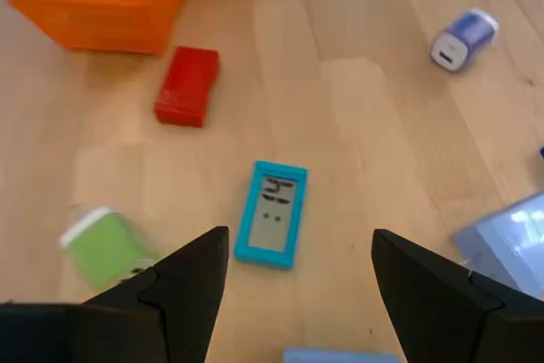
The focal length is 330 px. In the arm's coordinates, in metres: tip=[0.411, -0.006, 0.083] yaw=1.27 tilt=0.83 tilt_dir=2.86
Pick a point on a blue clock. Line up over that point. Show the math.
Blue clock: at (267, 238)
Where the gripper would land: (289, 290)
Offset right in the image: about -0.013 m
Offset up in the image: about 0.027 m
Image right, in the arm's axes = (cos(yaw), sin(yaw)) = (cos(1.27), sin(1.27)) = (0.296, 0.955)
Image up, in the arm's axes = (-sin(yaw), cos(yaw)) = (-0.955, 0.296)
Move = offset right * image right + offset up * image up = -0.013 * (0.296, 0.955) + 0.027 * (-0.955, 0.296) = (-0.030, -0.004) m
New position = tip + move = (0.411, -0.006) + (-0.030, -0.004) = (0.381, -0.010) m
Length of the move = sqrt((-0.030)^2 + (-0.004)^2) = 0.030 m
Lined up before the move (within 0.02 m)? 0.030 >= 0.02, so no
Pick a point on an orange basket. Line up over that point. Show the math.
Orange basket: at (121, 25)
Where the gripper would land: (289, 290)
Offset right in the image: about -0.120 m
Offset up in the image: about 0.181 m
Image right, in the arm's axes = (cos(yaw), sin(yaw)) = (cos(1.27), sin(1.27)) = (0.296, 0.955)
Image up, in the arm's axes = (-sin(yaw), cos(yaw)) = (-0.955, 0.296)
Move = offset right * image right + offset up * image up = -0.120 * (0.296, 0.955) + 0.181 * (-0.955, 0.296) = (-0.208, -0.061) m
New position = tip + move = (0.411, -0.006) + (-0.208, -0.061) = (0.203, -0.067) m
Length of the move = sqrt((-0.208)^2 + (-0.061)^2) = 0.217 m
Lined up before the move (within 0.02 m)? 0.217 >= 0.02, so no
